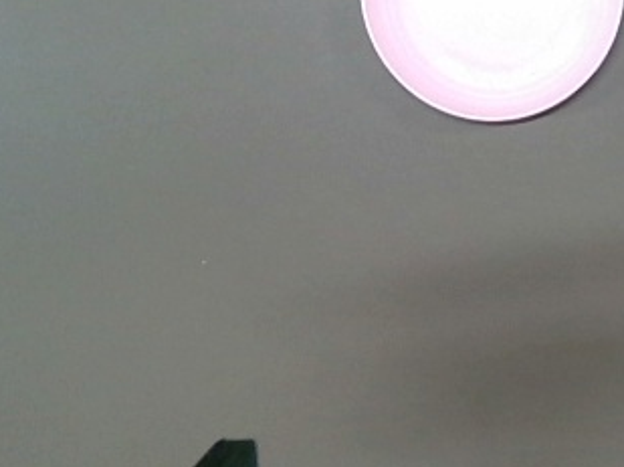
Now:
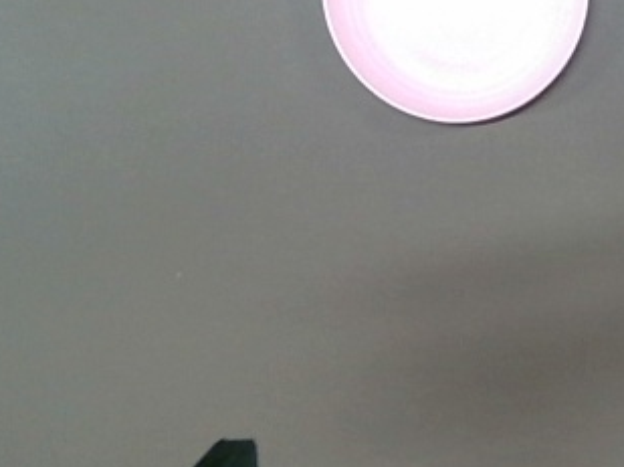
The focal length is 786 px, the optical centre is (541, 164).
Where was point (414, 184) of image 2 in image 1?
[443, 181]
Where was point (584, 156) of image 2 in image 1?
[612, 159]
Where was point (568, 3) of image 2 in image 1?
[602, 6]
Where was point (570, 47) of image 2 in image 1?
[603, 50]
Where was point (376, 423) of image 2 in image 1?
[394, 418]
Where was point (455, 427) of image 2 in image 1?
[473, 425]
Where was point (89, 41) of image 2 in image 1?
[126, 28]
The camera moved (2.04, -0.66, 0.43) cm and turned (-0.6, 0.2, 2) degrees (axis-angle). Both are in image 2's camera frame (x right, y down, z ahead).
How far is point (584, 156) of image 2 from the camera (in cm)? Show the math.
In image 1: (612, 159)
Lens distortion: small
With the camera's turn undone = (612, 159) rotated by (0.6, -0.2, -2) degrees = (609, 148)
Parallax in x = 609 - 584 = 25 px
Pixels from centre = 609 - 541 = 68 px
Depth = (focal length * move right - pixels from centre * move ahead) / parallax = (786 * 2.04 - 68 * 0.43) / 25 = (1603.44 - 29.24) / 25 = 1574.2 / 25 = 63.0 cm
